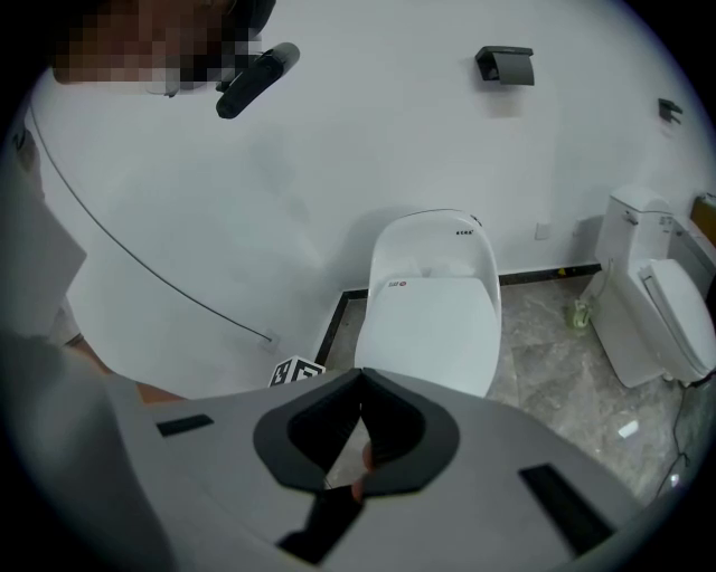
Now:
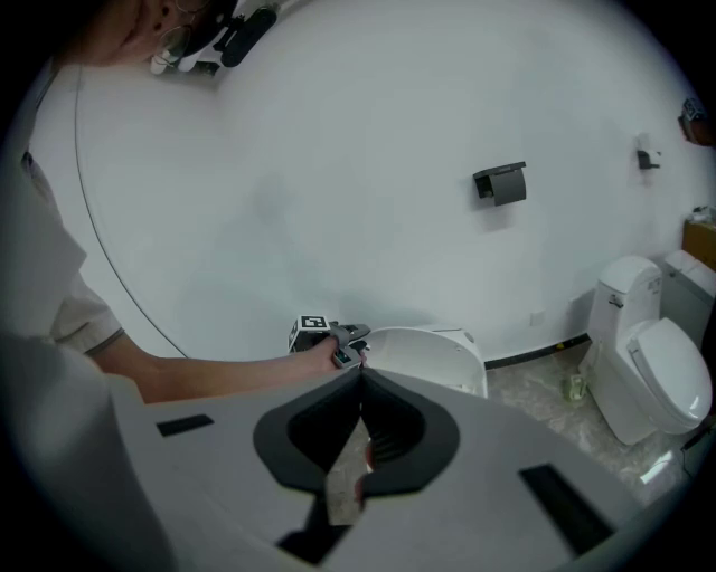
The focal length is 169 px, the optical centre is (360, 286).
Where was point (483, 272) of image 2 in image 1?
[488, 162]
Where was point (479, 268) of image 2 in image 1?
[484, 158]
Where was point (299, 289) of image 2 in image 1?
[276, 195]
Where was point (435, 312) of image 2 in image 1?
[433, 209]
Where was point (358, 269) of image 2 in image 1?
[343, 158]
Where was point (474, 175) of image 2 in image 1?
[477, 56]
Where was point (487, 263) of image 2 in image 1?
[492, 152]
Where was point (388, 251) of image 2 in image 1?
[378, 132]
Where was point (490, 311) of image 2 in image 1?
[494, 212]
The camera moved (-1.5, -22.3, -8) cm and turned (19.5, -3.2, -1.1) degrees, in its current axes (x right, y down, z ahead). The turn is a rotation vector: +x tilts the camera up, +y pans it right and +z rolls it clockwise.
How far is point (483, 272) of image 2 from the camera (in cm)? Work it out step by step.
Match in image 1: (488, 162)
Lens distortion: too large to triangulate
Estimated depth ≈ 65.2 cm
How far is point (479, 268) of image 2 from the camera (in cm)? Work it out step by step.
Match in image 1: (484, 158)
Lens distortion: too large to triangulate
Estimated depth ≈ 65.3 cm
